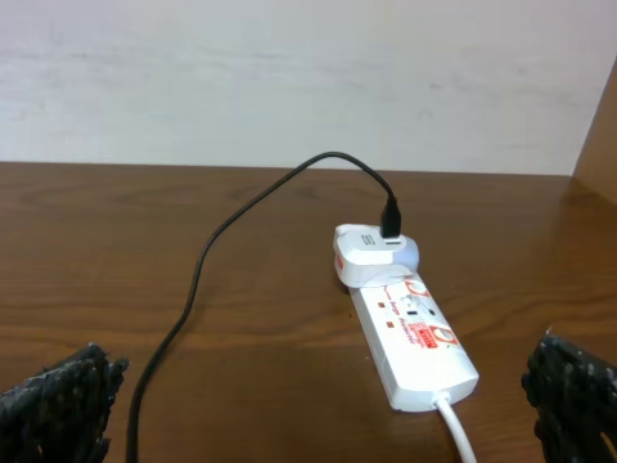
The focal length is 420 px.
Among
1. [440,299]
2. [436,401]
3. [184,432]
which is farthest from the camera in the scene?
[440,299]

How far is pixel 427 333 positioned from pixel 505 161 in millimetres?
468

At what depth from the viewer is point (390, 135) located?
2.044ft

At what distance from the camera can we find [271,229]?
0.472 m

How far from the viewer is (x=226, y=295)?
37.1cm

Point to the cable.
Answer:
[197,275]

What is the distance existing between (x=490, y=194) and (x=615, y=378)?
0.576 metres

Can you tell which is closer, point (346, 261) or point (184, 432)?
point (184, 432)

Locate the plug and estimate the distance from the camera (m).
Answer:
(369,252), 0.344 m

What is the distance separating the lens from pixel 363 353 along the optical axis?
32.4 cm

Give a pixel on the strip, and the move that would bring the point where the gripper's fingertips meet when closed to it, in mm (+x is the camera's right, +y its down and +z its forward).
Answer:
(411, 341), offset (76, 46, 211)

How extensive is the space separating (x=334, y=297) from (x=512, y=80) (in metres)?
0.452

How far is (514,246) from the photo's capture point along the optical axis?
1.573 feet

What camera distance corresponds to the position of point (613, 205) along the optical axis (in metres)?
0.600

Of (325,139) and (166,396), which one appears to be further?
(325,139)

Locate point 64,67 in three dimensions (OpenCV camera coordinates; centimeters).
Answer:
(-30.2, -20.3, 51.2)

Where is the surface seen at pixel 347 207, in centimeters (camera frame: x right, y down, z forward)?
(5.0, -3.0, 52.8)

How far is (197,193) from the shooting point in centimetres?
53.2

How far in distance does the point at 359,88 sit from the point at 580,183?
39.5cm

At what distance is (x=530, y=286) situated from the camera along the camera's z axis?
419 mm
